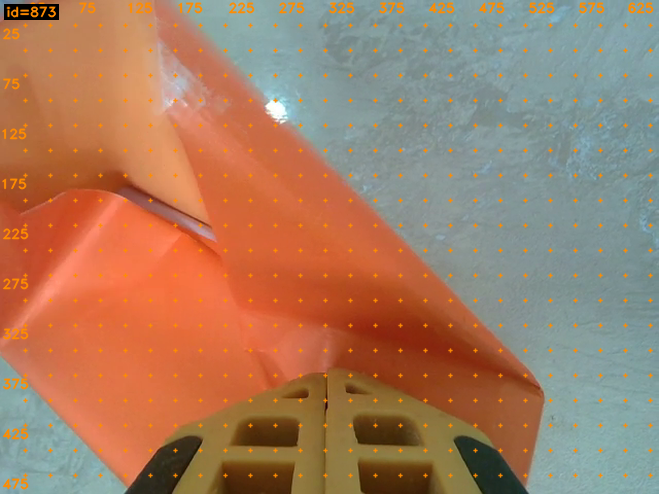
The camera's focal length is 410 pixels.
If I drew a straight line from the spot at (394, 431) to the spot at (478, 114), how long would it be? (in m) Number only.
0.241
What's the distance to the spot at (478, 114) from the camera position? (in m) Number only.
0.264
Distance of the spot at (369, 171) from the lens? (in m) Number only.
0.279
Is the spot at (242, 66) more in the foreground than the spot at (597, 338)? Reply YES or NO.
NO
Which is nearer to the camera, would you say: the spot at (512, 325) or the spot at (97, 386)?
spot at (97, 386)
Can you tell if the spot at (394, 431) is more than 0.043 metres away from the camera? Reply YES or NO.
YES
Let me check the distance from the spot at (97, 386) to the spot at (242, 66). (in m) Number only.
0.311
